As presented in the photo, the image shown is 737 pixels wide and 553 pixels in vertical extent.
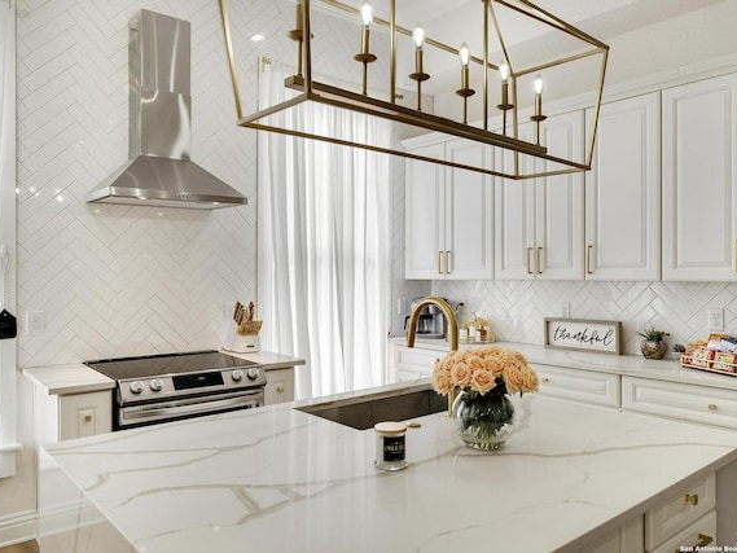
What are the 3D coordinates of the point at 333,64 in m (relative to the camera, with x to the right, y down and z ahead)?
(-0.26, -1.58, 4.39)

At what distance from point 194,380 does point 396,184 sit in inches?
99.1

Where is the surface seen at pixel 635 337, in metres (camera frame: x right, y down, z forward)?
(1.69, 0.39, 3.70)

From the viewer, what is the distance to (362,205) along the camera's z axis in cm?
452

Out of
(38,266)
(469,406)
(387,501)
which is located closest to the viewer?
(387,501)

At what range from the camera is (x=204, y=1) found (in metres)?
3.72

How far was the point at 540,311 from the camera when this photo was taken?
4217mm

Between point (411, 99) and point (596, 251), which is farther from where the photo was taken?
point (411, 99)

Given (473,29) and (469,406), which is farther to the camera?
(473,29)

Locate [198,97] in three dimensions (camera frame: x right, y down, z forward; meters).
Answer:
(-1.06, -1.12, 3.70)

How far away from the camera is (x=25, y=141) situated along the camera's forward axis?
3.14m

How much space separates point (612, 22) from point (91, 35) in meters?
3.08

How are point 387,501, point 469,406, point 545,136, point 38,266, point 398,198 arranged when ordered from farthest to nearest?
point 398,198
point 545,136
point 38,266
point 469,406
point 387,501

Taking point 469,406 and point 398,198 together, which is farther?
point 398,198

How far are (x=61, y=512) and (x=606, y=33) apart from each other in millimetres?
3909

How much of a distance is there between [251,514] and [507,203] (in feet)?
10.7

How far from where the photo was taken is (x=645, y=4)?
3.40m

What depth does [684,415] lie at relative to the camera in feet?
9.71

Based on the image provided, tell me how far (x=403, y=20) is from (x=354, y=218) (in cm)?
157

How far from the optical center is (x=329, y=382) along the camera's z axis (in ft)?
14.0

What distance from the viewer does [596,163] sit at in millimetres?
3553

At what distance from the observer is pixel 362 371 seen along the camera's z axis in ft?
14.8

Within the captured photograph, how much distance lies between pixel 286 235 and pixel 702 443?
114 inches
